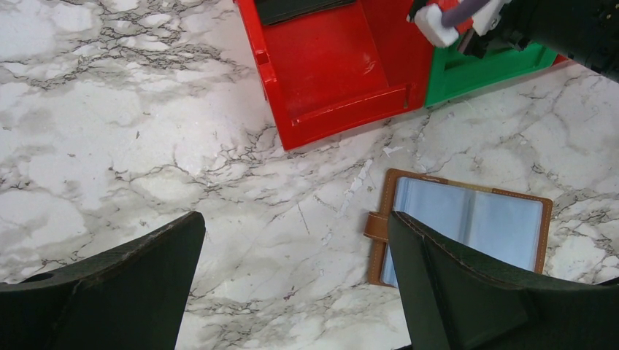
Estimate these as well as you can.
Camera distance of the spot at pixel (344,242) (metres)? approx. 0.280 metres
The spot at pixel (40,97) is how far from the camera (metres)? approx. 0.259 metres
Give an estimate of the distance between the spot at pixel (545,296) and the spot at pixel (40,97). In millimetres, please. approx. 347 millimetres
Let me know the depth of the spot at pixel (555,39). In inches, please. approx. 7.0 inches
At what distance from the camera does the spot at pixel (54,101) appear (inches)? approx. 10.2 inches
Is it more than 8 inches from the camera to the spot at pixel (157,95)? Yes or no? yes
